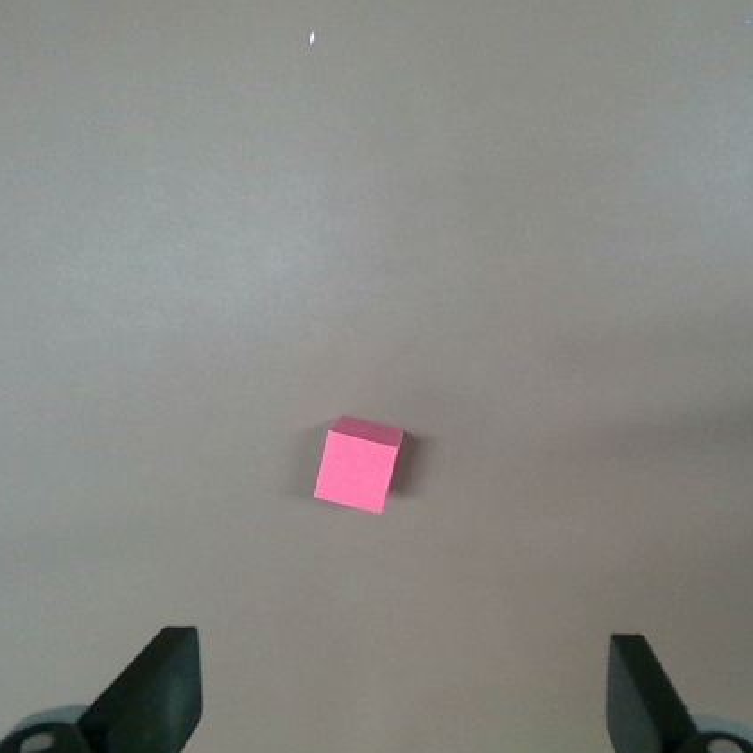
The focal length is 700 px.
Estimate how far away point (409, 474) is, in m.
0.641
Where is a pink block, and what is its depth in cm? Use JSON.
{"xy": [361, 449], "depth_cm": 57.8}
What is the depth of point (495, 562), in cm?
65.5
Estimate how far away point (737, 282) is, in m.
0.601
